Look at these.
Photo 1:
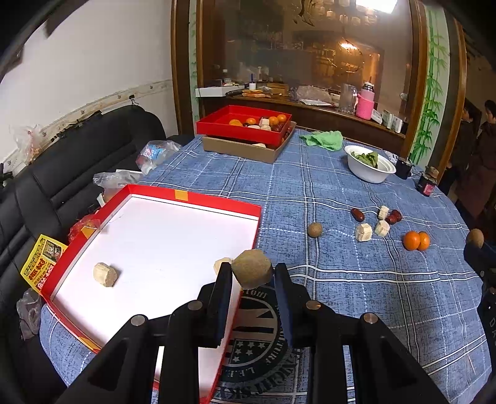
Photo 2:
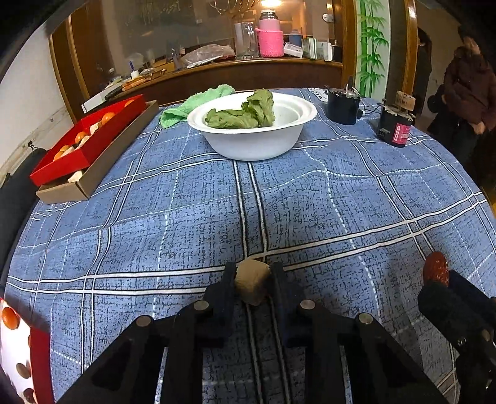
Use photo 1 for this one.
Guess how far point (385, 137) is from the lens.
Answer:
Around 672 mm
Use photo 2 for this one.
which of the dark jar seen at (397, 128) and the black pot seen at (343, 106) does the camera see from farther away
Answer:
The black pot
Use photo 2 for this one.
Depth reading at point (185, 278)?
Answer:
Around 129 mm
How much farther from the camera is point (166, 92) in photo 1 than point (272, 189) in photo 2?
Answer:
1056 mm
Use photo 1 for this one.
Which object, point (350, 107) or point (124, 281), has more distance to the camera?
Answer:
Point (350, 107)
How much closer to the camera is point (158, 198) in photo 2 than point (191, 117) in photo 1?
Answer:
1130 mm
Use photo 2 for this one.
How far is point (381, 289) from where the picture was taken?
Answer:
Around 107 mm
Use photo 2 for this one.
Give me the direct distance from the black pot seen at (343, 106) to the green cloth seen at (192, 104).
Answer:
Around 281 mm
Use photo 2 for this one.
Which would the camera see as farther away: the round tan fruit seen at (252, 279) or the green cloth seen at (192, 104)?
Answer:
The green cloth
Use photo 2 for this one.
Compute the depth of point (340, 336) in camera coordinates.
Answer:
Around 62 mm
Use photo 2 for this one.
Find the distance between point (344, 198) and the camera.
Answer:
Around 164 mm
